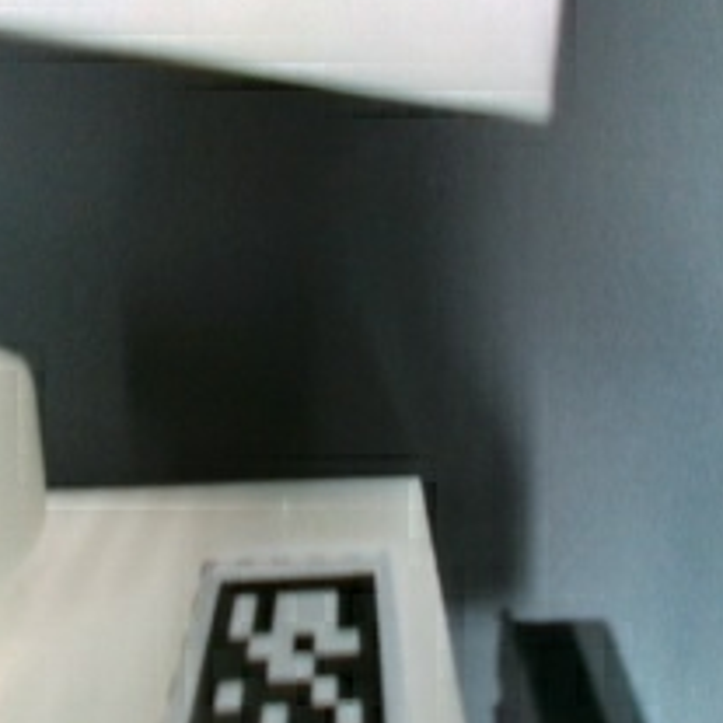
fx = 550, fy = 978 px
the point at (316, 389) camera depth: 85 millimeters
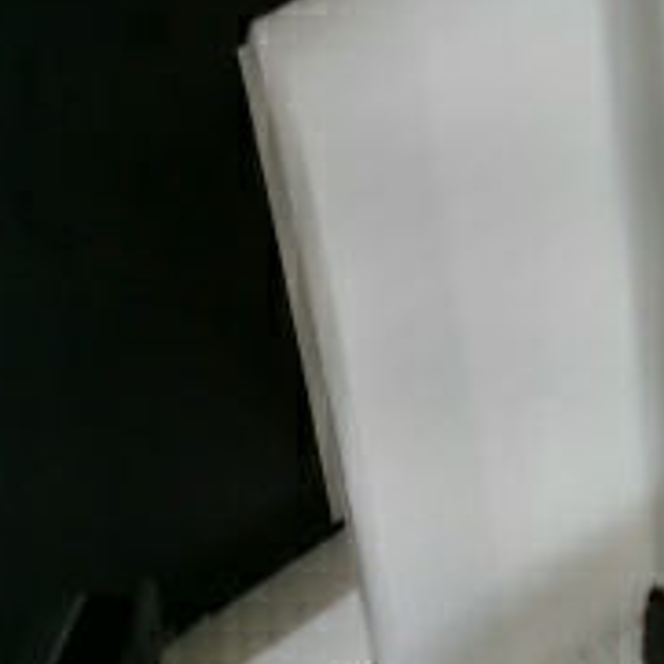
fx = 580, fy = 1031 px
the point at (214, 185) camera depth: 217 millimeters
